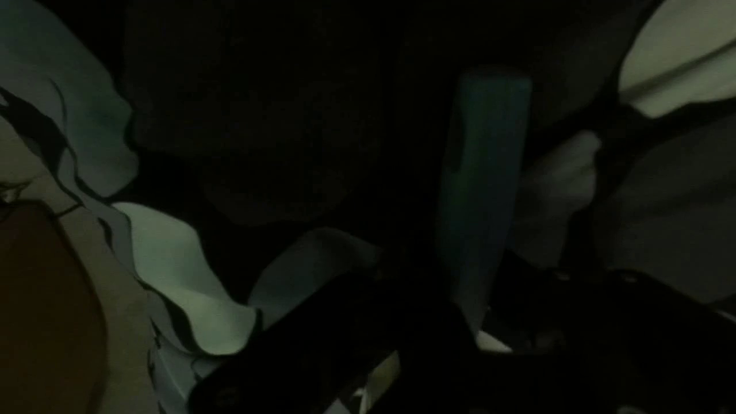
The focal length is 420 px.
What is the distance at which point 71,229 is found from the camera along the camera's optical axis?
1.07 metres

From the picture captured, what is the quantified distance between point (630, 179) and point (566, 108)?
34mm

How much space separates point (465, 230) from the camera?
4.91 inches

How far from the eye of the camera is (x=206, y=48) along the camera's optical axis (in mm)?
116

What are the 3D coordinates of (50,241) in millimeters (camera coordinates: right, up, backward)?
(-771, -80, -1018)

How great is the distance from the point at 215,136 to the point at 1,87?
170 millimetres

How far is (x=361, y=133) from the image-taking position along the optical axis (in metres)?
0.13

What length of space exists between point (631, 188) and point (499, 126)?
58mm

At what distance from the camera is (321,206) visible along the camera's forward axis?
0.14 m

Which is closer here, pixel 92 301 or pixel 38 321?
pixel 38 321

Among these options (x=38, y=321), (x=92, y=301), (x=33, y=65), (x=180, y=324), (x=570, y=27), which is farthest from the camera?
(x=92, y=301)

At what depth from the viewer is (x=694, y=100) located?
0.12 metres

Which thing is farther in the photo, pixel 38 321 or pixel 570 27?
pixel 38 321

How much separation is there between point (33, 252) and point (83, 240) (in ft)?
0.42

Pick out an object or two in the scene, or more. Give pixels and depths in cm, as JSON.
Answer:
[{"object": "handle", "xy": [486, 173], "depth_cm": 11.7}]

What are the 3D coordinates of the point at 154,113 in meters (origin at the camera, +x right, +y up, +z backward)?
(-0.066, 0.029, -0.128)

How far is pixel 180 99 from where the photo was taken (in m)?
0.12

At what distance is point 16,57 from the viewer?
0.525 feet
